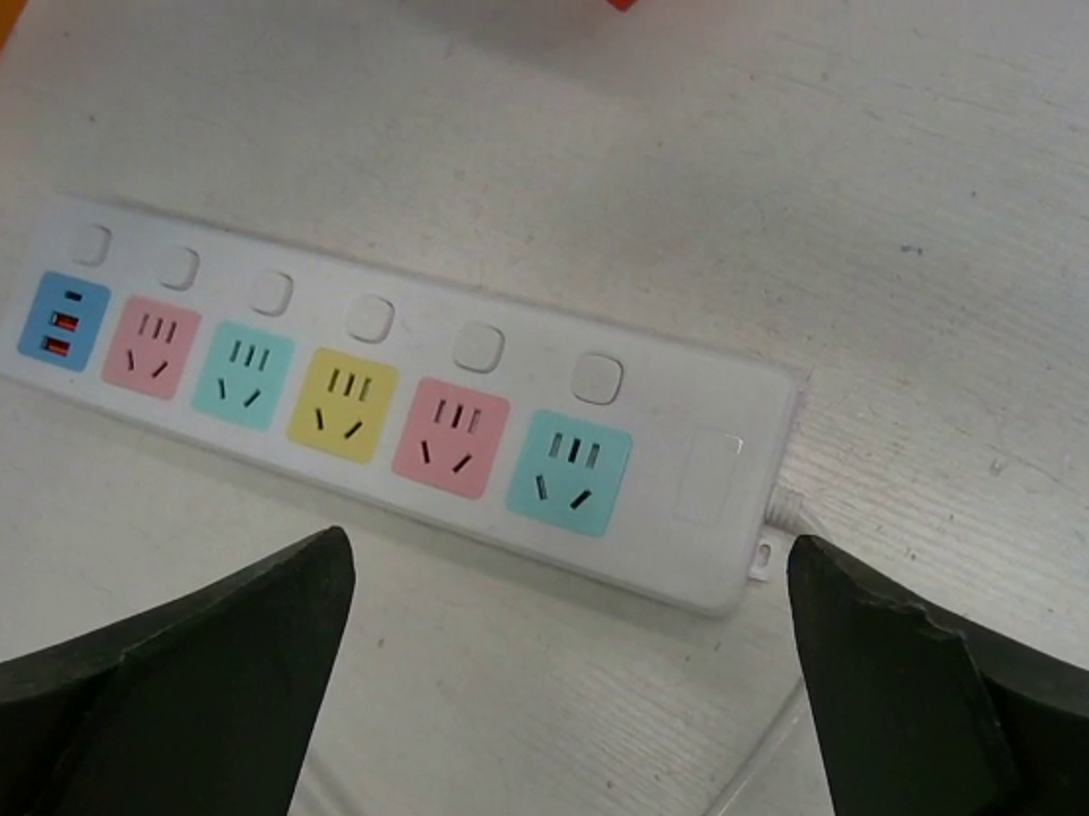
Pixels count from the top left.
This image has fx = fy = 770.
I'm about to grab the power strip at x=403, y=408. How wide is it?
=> about 7.5cm
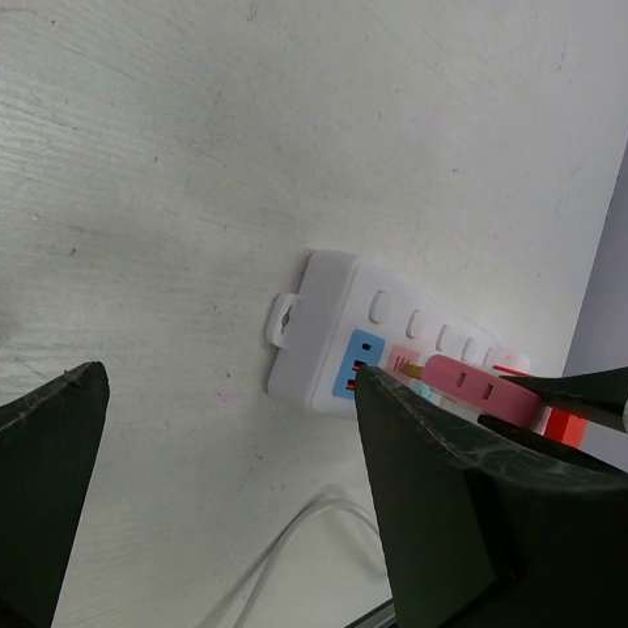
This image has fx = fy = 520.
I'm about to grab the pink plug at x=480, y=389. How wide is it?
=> about 1.7cm
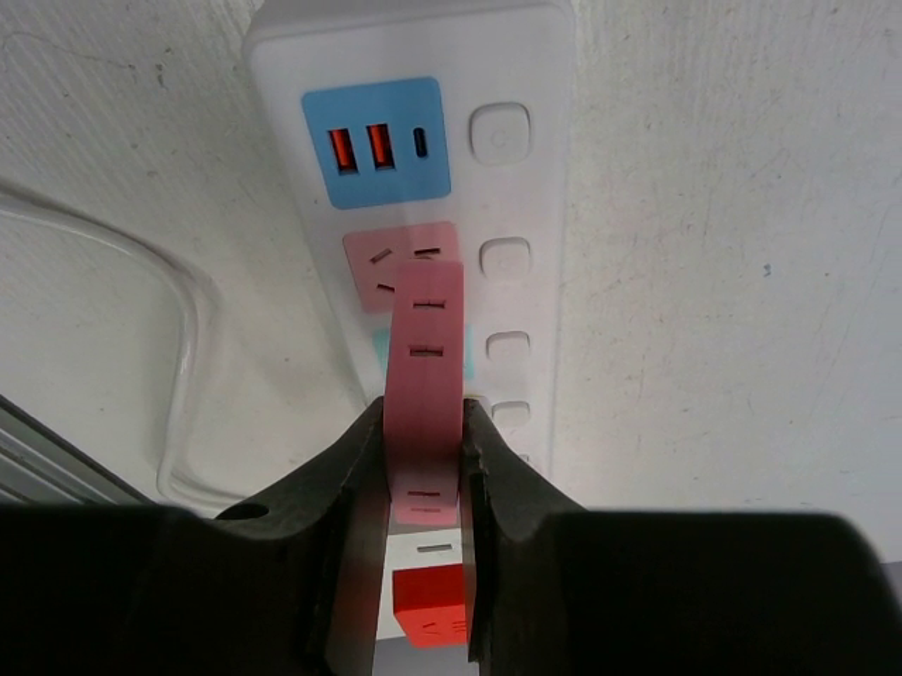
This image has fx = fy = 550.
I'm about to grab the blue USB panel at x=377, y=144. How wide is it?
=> about 3.4cm
